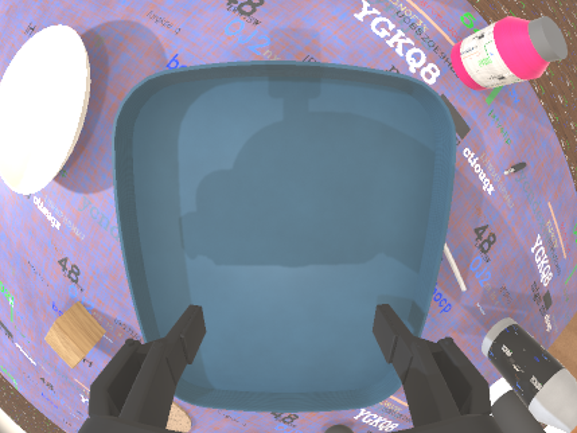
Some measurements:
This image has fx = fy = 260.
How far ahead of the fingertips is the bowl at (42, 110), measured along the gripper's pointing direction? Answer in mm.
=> Along where the gripper points, the separation between its tips and the bowl is 63 mm.
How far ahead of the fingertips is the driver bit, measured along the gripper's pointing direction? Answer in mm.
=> Along where the gripper points, the separation between its tips and the driver bit is 73 mm.
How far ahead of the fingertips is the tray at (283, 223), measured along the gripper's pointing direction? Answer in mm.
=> Along where the gripper points, the separation between its tips and the tray is 71 mm.
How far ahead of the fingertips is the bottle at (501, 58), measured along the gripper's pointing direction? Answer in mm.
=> Along where the gripper points, the separation between its tips and the bottle at (501, 58) is 15 mm.
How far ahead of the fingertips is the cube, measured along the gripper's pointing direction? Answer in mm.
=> Along where the gripper points, the separation between its tips and the cube is 37 mm.
